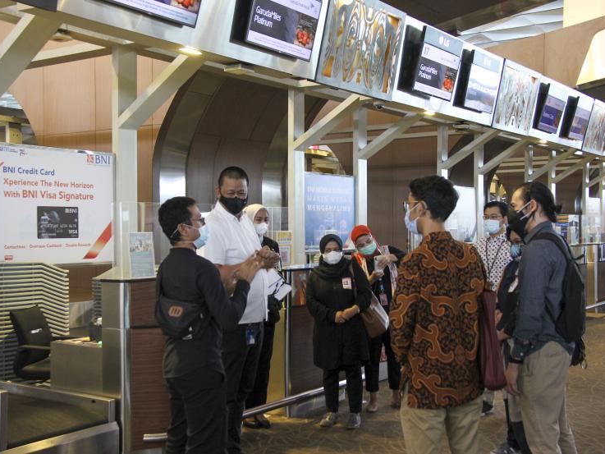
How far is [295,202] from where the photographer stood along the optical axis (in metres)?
7.09

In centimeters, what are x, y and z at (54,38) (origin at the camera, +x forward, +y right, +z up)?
(540, -199, 151)

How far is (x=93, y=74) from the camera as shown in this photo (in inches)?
386

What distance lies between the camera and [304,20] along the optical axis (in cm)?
575

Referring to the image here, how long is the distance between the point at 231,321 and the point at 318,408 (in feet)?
9.74

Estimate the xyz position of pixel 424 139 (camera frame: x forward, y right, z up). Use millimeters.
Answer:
(13013, 2378, 1707)

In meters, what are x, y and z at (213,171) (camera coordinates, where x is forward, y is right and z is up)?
(9.50, -1.26, 0.78)

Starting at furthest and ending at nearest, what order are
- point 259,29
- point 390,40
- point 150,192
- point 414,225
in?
point 150,192, point 390,40, point 259,29, point 414,225

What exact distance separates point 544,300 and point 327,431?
2435 mm

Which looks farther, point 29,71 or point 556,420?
point 29,71

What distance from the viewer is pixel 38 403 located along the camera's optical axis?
4.44m

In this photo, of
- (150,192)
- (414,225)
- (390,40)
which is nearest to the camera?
(414,225)

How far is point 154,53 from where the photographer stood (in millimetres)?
6244

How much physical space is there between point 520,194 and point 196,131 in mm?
6300

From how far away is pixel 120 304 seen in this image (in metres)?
4.15

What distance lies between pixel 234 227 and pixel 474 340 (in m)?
1.71

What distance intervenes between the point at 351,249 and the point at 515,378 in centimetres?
351

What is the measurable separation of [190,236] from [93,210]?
2654 mm

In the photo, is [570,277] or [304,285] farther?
[304,285]

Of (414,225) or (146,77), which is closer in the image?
(414,225)

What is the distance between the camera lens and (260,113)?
9.65 metres

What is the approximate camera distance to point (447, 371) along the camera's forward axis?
2.61m

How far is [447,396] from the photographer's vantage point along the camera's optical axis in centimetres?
261
